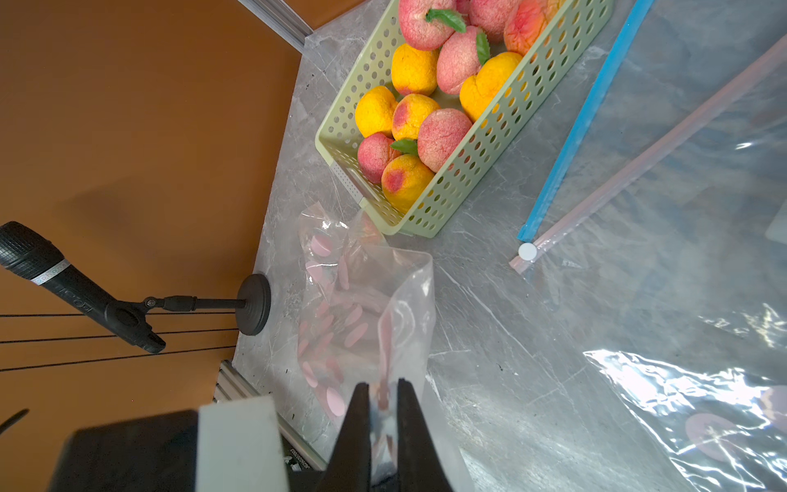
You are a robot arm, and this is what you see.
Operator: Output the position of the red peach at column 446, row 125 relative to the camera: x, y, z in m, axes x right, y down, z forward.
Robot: [0.062, -0.106, 0.275]
